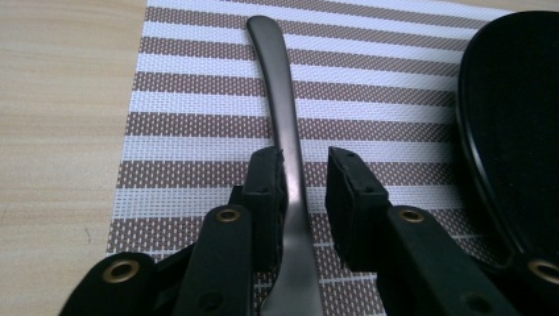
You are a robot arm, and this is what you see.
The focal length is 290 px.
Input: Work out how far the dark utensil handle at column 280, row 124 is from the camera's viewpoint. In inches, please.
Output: 4.9
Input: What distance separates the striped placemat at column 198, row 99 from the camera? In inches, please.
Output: 5.0
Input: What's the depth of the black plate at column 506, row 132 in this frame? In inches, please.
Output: 5.4
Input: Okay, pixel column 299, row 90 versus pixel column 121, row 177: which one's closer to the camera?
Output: pixel column 121, row 177
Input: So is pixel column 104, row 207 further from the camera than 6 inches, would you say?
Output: no
